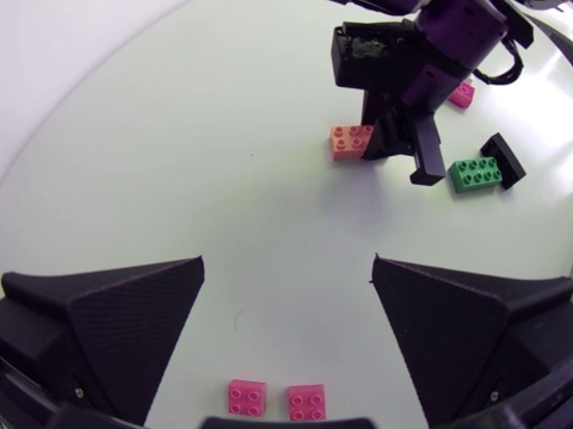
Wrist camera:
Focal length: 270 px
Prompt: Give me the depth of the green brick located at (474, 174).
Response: ~24.4 cm

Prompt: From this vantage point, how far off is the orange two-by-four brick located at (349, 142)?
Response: ~26.8 cm

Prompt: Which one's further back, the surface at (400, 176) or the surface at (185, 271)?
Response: The surface at (400, 176)

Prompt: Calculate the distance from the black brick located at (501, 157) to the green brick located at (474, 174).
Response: ~5.0 cm

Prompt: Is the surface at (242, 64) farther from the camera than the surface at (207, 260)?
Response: Yes

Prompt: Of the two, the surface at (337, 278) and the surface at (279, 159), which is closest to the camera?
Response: The surface at (337, 278)

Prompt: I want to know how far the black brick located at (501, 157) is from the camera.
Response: ~23.8 cm

